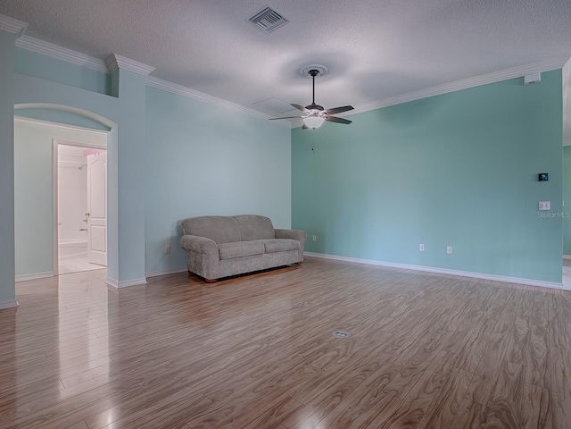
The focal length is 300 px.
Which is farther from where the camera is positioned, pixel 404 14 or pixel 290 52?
pixel 290 52

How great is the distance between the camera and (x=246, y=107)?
19.2ft

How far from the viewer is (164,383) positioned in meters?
1.80

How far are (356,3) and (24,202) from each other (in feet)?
17.2

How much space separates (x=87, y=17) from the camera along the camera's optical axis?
306 centimetres

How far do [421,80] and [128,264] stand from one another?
5.13m

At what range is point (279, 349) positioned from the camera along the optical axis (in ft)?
7.43

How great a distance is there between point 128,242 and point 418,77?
485 centimetres

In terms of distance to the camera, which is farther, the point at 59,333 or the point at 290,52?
the point at 290,52

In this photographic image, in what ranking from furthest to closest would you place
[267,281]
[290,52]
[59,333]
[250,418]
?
[267,281], [290,52], [59,333], [250,418]

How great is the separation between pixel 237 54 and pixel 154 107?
1.72m

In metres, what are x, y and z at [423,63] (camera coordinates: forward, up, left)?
(3.98, 2.04, -1.86)

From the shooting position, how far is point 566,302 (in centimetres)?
339

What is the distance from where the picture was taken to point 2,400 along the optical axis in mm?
1616

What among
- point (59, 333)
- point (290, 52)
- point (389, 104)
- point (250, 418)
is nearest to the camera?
point (250, 418)

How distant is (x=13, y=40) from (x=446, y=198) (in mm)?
6027

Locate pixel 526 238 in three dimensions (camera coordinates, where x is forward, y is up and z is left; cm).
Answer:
(420, -34, -343)

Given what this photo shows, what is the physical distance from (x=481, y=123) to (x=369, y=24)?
2.60 m

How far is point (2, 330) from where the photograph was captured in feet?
8.39

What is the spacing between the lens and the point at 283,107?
19.2ft

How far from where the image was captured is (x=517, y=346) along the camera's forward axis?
2.30m

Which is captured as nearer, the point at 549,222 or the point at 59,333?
the point at 59,333

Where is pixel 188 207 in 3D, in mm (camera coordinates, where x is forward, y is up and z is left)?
(5074, 115, 1663)
